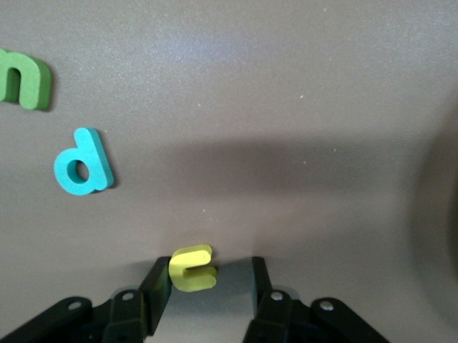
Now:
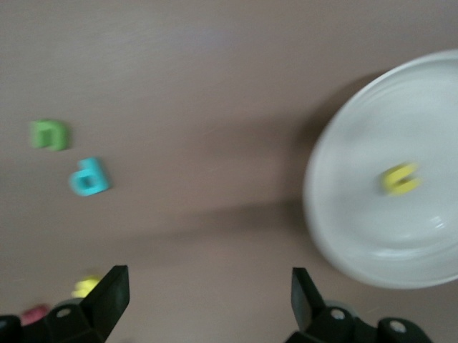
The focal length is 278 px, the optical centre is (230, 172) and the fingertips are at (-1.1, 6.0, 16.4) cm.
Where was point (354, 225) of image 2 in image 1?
out of view
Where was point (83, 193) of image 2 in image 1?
[74, 190]
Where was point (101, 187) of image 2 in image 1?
[99, 183]
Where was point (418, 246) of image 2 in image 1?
out of view
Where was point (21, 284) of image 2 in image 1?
out of view
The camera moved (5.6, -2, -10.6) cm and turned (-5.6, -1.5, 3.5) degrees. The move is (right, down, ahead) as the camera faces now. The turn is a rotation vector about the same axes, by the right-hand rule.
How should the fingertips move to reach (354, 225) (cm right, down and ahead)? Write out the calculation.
Same point in image 1: out of view, so can't triangulate
Depth by eye: about 25.4 cm
Right of the camera = (x - centre x) * depth / focal length = (354 - 230) * 25.4 / 278 = 11.3 cm
Down from the camera = (y - centre y) * depth / focal length = (225 - 172) * 25.4 / 278 = 4.8 cm
Offset = (right, down, depth) - fingertips = (11.3, 4.8, 25.4) - (-1.1, 6.0, 16.4) = (12.4, -1.2, 9.0) cm
Would closing now pinch that exact spot? no
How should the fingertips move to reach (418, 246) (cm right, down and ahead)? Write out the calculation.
Same point in image 1: out of view, so can't triangulate
Depth by eye: about 26.0 cm
Right of the camera: about 17.8 cm
Down from the camera: about 7.1 cm
Offset = (right, down, depth) - fingertips = (17.8, 7.1, 26.0) - (-1.1, 6.0, 16.4) = (18.9, 1.1, 9.6) cm
Would closing now pinch that exact spot? no
